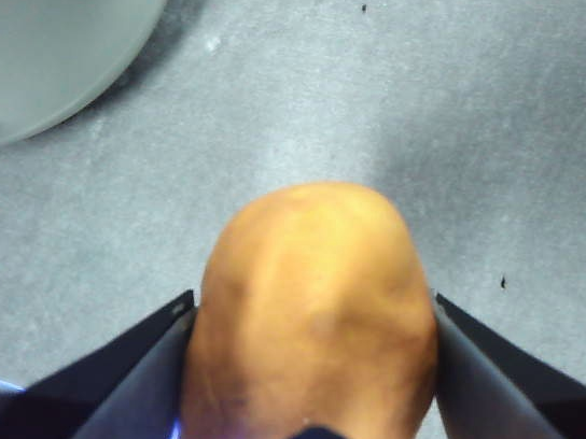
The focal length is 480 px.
Relative to the camera, the potato at pixel 312,329 sits at a depth of 0.091 meters.
For the spot at pixel 385,286 versus the spot at pixel 443,9, closer to the camera is the spot at pixel 385,286.
The distance from the camera to the spot at pixel 29,109 is 0.233 meters.
